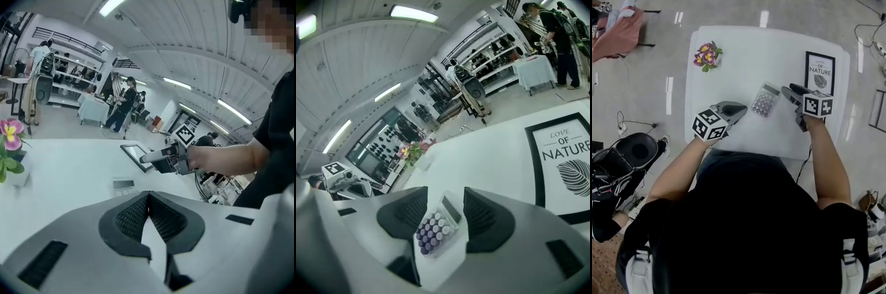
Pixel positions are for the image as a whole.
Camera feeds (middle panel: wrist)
What's the camera's distance to the point at (437, 150)? Round it. 0.5 metres
By how much does the camera's distance to the point at (490, 77) exceed its distance to the point at (387, 73)? Round it. 0.6 metres
Am I right that the point at (497, 180) is closer to the camera than the point at (384, 144), or not? (Y/N) Y
depth from camera for the point at (491, 91)
Round it. 2.4 metres
